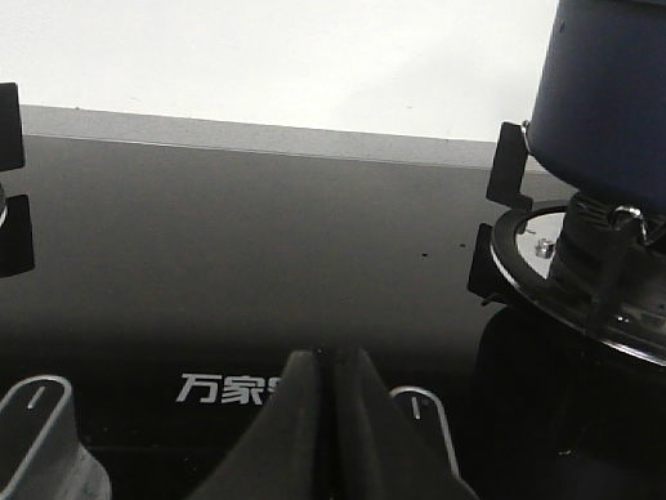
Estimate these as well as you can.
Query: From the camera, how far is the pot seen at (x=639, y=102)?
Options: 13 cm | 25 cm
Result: 25 cm
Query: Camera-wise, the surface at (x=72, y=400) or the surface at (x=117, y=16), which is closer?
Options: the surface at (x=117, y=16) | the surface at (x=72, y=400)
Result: the surface at (x=72, y=400)
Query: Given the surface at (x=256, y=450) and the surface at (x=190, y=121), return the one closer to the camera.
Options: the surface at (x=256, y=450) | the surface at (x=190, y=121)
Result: the surface at (x=256, y=450)
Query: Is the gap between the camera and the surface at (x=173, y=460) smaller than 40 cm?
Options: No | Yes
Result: Yes
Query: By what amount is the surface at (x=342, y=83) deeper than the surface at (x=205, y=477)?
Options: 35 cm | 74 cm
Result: 35 cm
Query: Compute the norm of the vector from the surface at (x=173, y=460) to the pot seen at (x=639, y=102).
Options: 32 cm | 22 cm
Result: 22 cm
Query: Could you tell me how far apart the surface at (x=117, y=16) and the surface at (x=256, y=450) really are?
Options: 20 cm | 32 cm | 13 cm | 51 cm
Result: 51 cm
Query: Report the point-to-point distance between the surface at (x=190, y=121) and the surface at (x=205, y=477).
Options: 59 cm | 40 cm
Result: 40 cm
